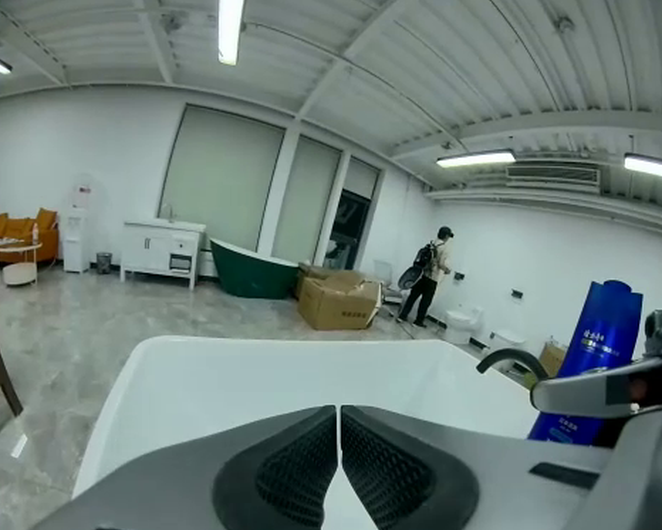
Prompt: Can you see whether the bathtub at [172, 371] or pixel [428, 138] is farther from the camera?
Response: pixel [428, 138]

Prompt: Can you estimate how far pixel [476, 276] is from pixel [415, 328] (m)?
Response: 1.45 meters

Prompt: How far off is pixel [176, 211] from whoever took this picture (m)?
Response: 2.64 meters

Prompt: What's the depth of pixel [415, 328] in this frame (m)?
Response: 3.12 meters

